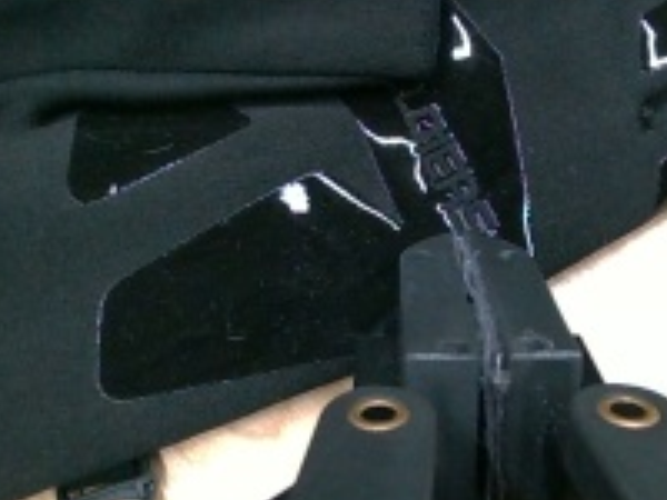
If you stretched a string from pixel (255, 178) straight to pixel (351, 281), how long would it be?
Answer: about 2.2cm
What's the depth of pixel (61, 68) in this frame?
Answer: about 12.1cm
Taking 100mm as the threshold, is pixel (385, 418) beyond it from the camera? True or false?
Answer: false
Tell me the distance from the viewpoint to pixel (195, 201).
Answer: about 10.7cm
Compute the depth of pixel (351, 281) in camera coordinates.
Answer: about 10.4cm
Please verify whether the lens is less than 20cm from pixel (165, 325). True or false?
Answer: true
